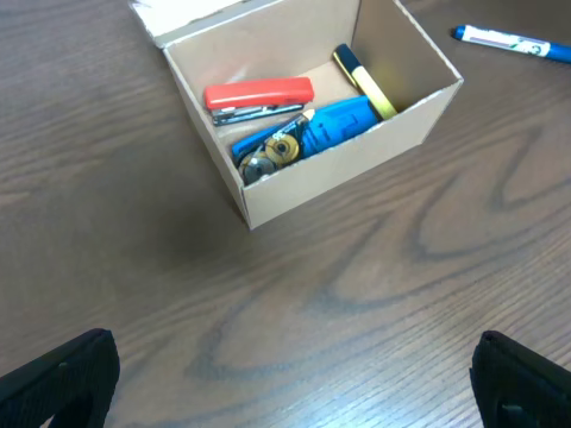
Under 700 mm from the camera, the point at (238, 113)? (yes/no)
Yes
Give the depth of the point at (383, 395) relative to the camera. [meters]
0.307 m
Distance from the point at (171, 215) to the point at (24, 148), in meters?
0.167 m
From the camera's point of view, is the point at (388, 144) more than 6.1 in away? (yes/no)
Yes
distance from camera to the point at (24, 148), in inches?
14.9 in
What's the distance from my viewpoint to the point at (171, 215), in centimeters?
35.7 cm
